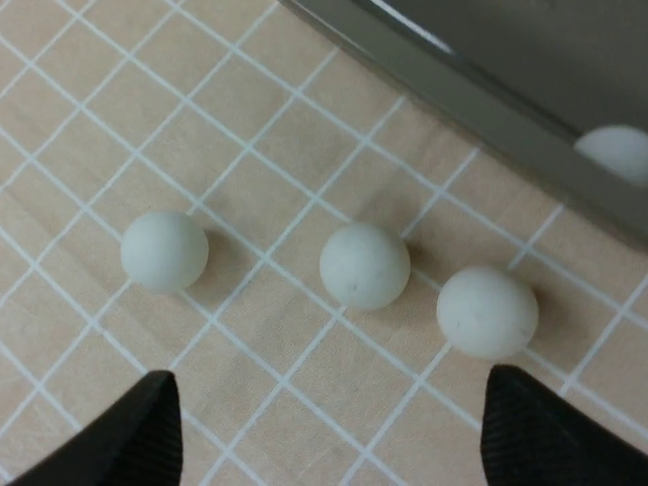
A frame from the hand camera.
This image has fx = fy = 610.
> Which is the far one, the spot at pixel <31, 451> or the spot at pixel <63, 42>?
the spot at pixel <63, 42>
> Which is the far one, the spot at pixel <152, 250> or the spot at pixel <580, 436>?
the spot at pixel <152, 250>
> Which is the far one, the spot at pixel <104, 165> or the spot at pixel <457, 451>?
the spot at pixel <104, 165>
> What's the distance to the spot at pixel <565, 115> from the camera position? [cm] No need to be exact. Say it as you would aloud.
thirty centimetres
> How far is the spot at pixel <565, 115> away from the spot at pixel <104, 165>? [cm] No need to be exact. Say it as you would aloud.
twenty-four centimetres
